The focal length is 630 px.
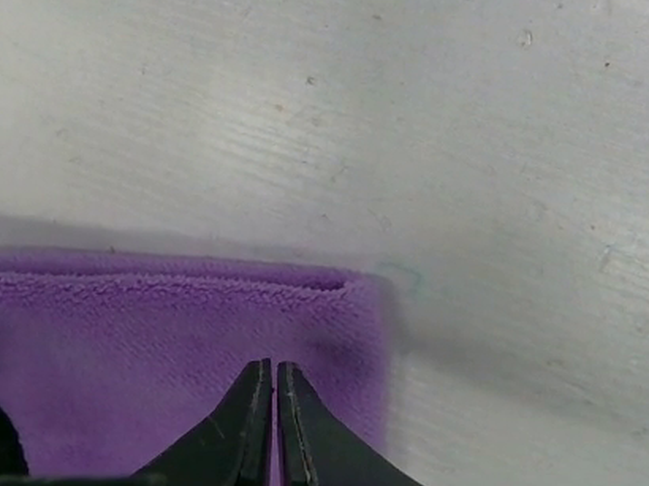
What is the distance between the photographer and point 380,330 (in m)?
0.170

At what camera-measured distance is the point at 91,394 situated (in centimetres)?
19.6

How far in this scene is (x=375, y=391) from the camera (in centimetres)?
17.6

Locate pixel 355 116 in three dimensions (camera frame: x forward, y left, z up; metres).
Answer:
(0.153, -0.007, 0.030)

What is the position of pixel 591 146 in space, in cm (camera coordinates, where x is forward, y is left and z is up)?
(14.3, -5.8, 2.1)

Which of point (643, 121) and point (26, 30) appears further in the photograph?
point (26, 30)

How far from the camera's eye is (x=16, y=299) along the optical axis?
0.600 feet

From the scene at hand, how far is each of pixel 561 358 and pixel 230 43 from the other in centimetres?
11.5

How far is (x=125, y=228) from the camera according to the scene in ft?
0.592

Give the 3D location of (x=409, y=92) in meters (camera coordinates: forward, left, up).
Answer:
(0.148, -0.019, 0.034)

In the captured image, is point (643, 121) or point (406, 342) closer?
point (643, 121)

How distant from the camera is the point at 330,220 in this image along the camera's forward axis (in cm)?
16.4

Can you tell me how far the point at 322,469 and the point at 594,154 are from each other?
10.0cm

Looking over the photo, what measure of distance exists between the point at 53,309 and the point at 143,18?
88 millimetres

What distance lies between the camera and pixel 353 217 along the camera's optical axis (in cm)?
16.2

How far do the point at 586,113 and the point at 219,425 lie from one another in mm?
103

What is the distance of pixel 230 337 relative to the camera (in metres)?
0.175

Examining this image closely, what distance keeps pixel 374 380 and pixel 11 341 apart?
115mm

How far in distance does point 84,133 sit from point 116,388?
0.262 feet

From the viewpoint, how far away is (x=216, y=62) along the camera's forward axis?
0.513ft

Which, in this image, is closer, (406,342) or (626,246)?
(626,246)
